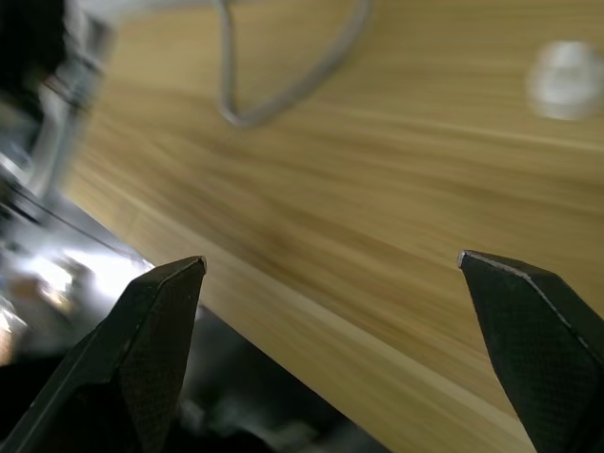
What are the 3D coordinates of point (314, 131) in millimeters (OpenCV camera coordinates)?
(10, -73, 288)

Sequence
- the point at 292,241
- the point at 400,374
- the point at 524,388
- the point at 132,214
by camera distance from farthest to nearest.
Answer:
the point at 132,214 → the point at 292,241 → the point at 400,374 → the point at 524,388

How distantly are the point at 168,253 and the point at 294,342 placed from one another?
16.9 centimetres

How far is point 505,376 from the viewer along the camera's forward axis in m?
0.083

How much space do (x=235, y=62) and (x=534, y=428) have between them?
366 millimetres

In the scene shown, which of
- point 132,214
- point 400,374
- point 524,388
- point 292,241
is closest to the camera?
point 524,388

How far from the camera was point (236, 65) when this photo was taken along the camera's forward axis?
1.178ft

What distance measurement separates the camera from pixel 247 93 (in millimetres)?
343

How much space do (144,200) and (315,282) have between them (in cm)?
24.3

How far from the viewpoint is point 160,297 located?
73 mm

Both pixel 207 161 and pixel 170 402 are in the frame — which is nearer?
pixel 170 402

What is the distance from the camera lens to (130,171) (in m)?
0.436

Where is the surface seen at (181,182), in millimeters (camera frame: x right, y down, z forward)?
(-120, -43, 371)

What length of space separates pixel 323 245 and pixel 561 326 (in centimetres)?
19.7

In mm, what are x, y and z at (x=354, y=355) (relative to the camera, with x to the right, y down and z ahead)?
(32, 77, 223)

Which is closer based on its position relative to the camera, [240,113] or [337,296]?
[337,296]

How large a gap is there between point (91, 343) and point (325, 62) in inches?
11.05

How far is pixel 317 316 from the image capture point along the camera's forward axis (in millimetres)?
247

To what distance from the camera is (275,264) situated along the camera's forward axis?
0.923 feet

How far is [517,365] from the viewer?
0.076 m

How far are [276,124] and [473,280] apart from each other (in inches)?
9.71

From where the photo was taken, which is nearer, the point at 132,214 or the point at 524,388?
the point at 524,388

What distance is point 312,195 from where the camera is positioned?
10.82 inches
